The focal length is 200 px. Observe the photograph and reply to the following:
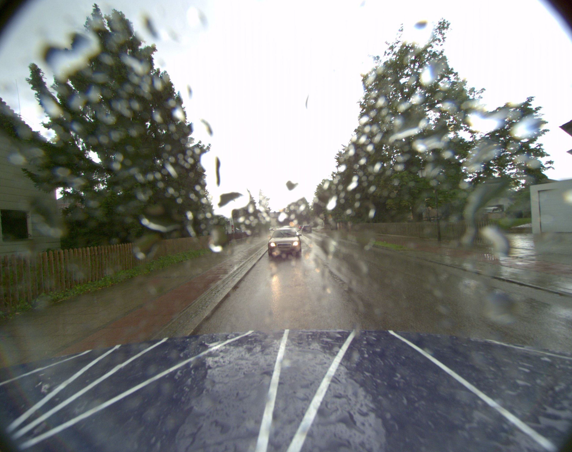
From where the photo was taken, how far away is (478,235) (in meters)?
9.15

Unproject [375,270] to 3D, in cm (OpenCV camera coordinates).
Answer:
(307, 153, 687)

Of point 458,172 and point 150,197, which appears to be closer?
point 150,197

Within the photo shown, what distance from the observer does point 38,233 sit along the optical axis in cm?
832

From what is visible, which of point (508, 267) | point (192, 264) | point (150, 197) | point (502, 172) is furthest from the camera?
point (502, 172)

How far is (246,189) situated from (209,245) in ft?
95.3

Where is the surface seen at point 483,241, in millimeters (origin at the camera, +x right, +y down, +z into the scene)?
(8857, 679, 8987)

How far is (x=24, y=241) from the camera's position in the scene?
7.96m

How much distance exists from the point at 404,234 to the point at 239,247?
1262 cm

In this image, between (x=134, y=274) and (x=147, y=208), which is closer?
(x=134, y=274)

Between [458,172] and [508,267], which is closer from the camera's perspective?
[508,267]

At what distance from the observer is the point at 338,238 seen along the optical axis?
67.0 ft

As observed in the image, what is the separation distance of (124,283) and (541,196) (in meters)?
19.0

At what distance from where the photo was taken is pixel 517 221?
55.5ft

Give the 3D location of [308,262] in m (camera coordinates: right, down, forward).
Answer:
(0.99, 1.62, 9.01)

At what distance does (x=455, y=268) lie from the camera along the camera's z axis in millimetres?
6608

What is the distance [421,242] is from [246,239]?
55.6 feet

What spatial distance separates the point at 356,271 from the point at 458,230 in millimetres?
7391

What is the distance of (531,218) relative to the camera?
422 inches

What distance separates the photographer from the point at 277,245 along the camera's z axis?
388 inches

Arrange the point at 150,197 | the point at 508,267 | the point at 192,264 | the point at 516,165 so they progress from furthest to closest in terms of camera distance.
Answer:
the point at 516,165
the point at 192,264
the point at 150,197
the point at 508,267

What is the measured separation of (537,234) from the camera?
10.6 meters

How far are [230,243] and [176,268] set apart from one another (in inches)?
350
